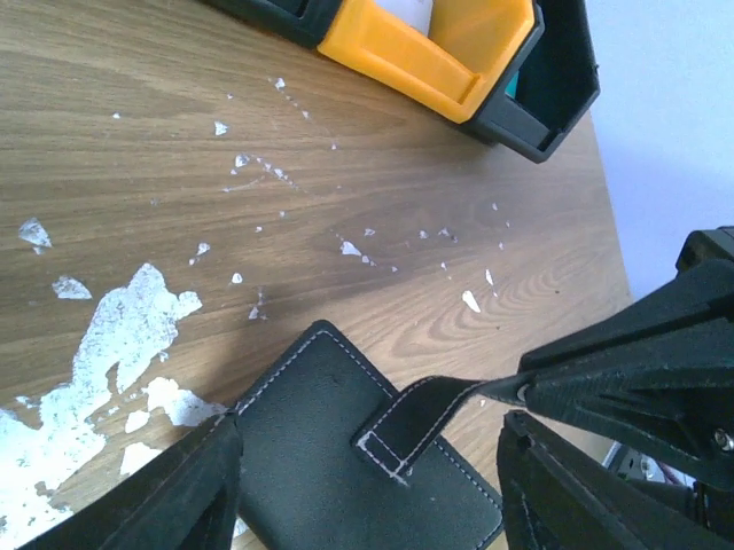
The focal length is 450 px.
pixel x=645, y=458 camera distance (cm): 50
estimated 3D distance, pixel x=158, y=101 to pixel x=645, y=458 (cm): 58
deeper of pixel x=236, y=246 and pixel x=623, y=97: pixel x=623, y=97
pixel x=404, y=83 camera distance (cm): 24
